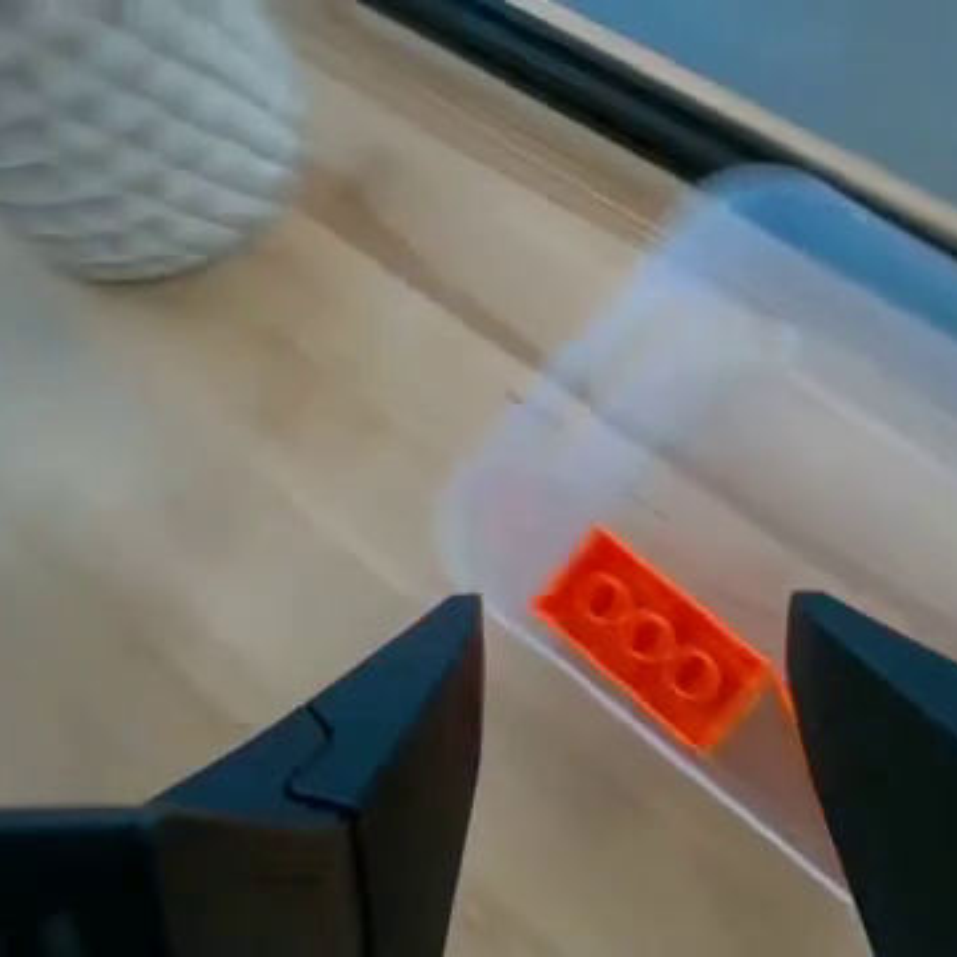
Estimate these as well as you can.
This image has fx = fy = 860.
With respect to the fingertips, the orange block at pixel (692, 673) shows up on the right side of the frame.
best vertical move in the frame to get closer to the orange block at pixel (692, 673): down
